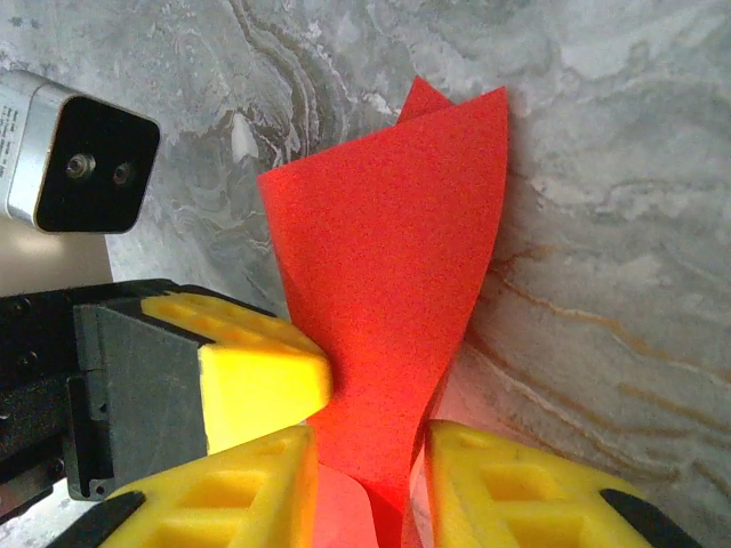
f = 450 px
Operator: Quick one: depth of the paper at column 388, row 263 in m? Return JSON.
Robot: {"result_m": 0.110}
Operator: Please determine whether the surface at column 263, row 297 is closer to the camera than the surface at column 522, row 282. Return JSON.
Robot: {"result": false}
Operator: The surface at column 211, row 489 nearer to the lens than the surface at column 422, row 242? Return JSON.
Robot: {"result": true}
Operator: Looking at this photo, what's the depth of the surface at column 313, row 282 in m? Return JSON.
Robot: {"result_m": 0.135}
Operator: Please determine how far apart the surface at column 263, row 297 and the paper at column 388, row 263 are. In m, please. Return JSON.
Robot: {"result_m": 0.083}
